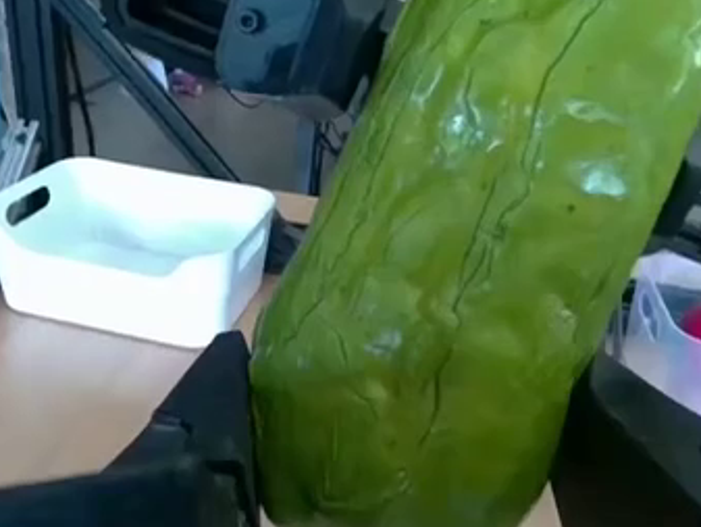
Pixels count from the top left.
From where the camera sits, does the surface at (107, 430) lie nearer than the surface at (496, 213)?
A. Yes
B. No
B.

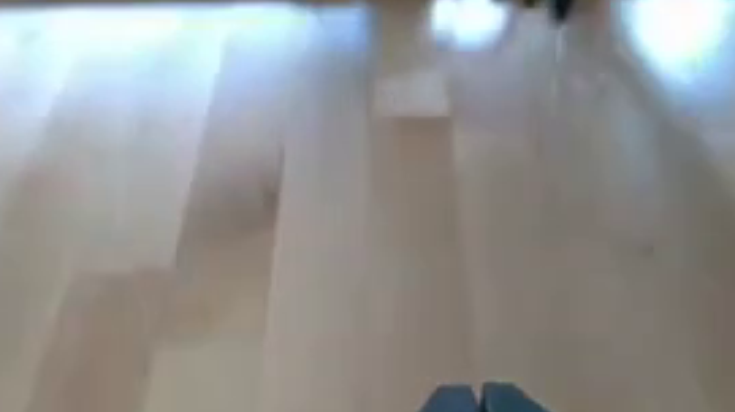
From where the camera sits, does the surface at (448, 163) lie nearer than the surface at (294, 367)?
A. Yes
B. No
B.

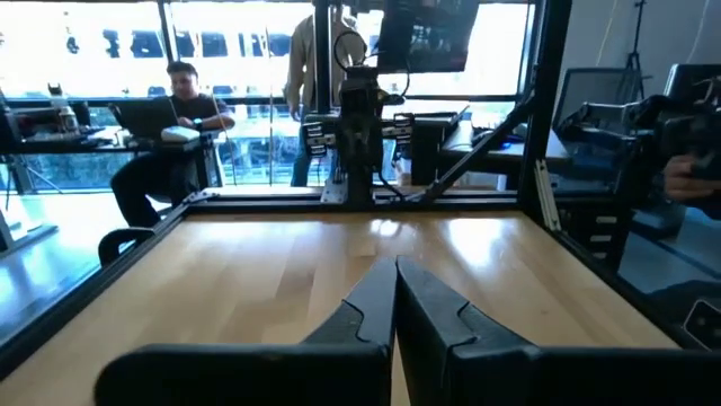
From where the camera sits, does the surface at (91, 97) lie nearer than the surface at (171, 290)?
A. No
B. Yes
A.

